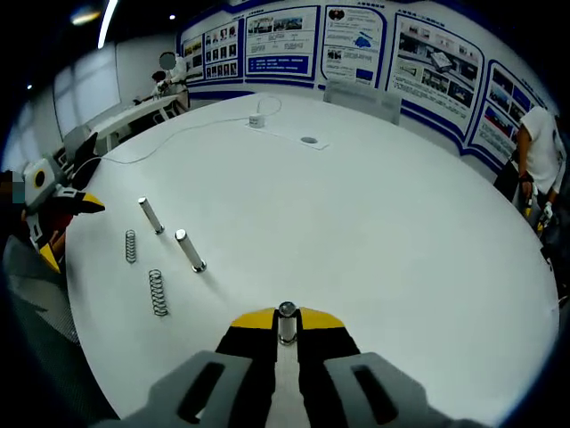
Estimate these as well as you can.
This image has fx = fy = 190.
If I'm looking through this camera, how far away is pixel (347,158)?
38.5 centimeters
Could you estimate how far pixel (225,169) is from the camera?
32.5 centimeters
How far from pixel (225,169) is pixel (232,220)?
13.4 centimeters
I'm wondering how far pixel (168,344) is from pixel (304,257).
17.5 centimeters
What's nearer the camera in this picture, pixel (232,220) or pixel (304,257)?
Pixel (304,257)
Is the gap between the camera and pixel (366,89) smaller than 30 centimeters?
No
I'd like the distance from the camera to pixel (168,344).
12.3 centimeters
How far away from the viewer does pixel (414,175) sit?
37.1 centimeters
